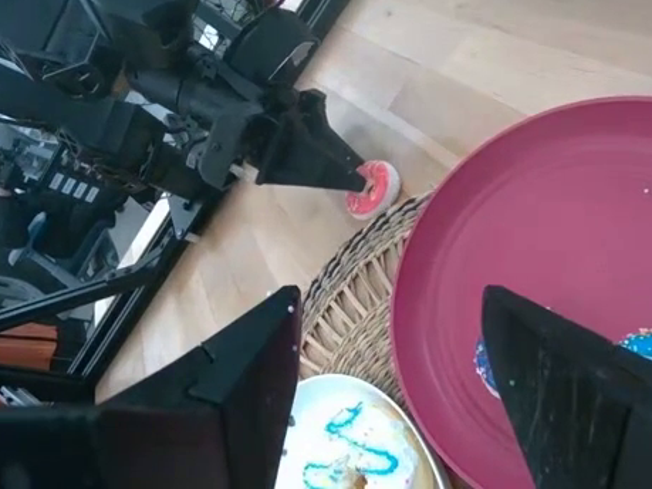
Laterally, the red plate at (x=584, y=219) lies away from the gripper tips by 4 in right.
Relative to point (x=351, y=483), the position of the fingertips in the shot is higher.
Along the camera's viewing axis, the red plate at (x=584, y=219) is 9 in out.
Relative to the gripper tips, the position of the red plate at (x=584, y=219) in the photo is higher.
